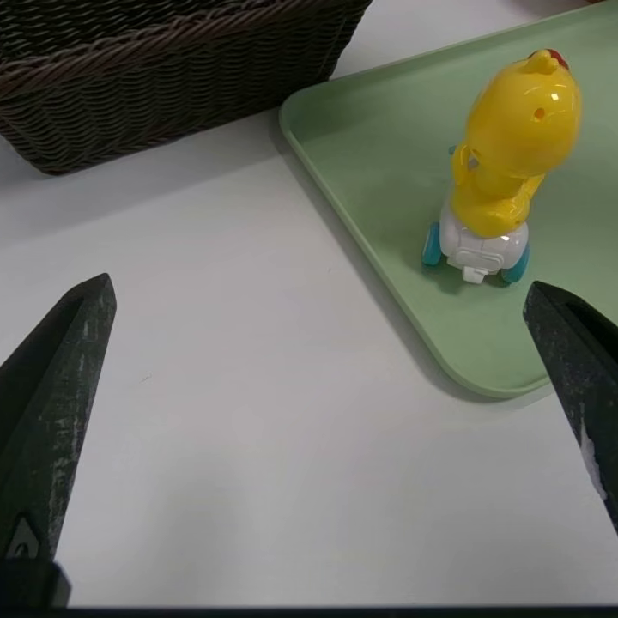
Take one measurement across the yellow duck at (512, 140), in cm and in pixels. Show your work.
Actual size ≈ 4.6 cm
Edges: (470, 112), (553, 167)
Size in pixels = √((553 - 470)² + (167 - 112)²) = 100 px
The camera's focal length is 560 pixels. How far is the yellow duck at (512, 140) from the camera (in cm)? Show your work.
Distance from the camera = focal length · actual size / size in pixels = 560 · 4.6 / 100 = 25.8 cm
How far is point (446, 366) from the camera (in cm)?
28.8
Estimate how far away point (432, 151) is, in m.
0.38
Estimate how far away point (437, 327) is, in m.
0.31
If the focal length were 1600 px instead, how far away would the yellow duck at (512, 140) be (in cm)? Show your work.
Distance from the camera = focal length · actual size / size in pixels = 1600 · 4.6 / 100 = 73.6 cm
